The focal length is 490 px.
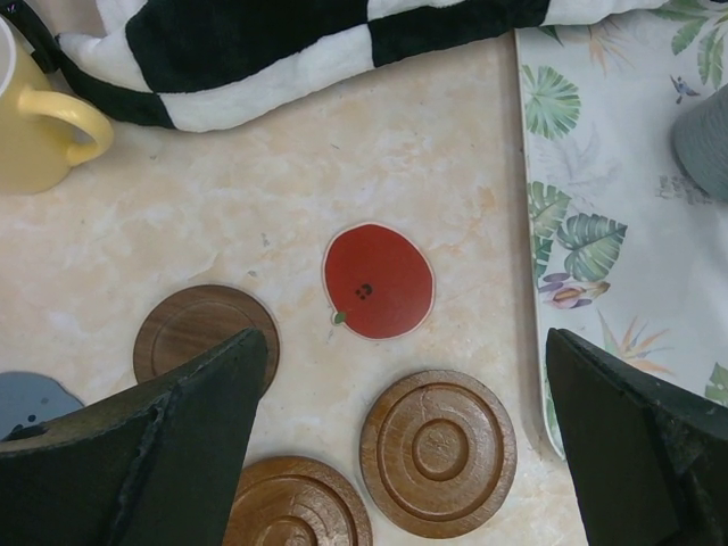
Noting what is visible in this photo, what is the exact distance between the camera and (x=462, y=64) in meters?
0.415

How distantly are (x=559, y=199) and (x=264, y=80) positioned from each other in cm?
24.3

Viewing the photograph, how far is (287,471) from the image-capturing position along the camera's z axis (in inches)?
12.31

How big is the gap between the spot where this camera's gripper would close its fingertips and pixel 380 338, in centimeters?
20.4

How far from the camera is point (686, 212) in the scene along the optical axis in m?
0.405

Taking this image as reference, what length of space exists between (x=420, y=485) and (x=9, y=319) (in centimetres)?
28.1

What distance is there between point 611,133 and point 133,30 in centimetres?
36.9

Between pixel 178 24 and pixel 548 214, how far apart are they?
28.9cm

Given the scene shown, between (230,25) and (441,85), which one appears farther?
(441,85)

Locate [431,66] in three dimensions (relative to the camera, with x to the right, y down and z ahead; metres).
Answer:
(0.057, -0.174, 0.410)

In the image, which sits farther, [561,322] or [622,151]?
[622,151]

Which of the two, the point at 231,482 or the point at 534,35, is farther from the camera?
the point at 534,35

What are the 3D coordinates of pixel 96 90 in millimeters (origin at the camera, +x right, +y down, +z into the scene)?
(-172, -118, 329)

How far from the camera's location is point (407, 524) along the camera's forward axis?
318mm

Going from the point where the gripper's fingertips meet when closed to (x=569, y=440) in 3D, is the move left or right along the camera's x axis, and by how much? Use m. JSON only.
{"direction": "right", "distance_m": 0.041}

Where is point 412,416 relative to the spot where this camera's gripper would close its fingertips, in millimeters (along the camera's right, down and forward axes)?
(21, 79, 185)

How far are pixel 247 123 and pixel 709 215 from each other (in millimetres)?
398

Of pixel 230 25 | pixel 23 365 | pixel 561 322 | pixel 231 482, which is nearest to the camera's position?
pixel 231 482

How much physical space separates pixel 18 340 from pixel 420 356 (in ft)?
0.842

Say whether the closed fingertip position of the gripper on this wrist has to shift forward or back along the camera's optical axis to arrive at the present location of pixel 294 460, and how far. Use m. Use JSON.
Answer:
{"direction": "forward", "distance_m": 0.167}

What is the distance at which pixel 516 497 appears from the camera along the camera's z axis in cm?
33.8

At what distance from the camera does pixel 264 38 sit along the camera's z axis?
30.1cm

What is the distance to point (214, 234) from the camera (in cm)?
35.2

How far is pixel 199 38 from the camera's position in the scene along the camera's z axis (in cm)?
28.2

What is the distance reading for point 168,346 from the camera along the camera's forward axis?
325mm

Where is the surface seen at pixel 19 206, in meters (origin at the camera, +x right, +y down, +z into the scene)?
(-0.225, -0.044, 0.338)

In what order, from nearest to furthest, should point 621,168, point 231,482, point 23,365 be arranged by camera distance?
point 231,482
point 23,365
point 621,168
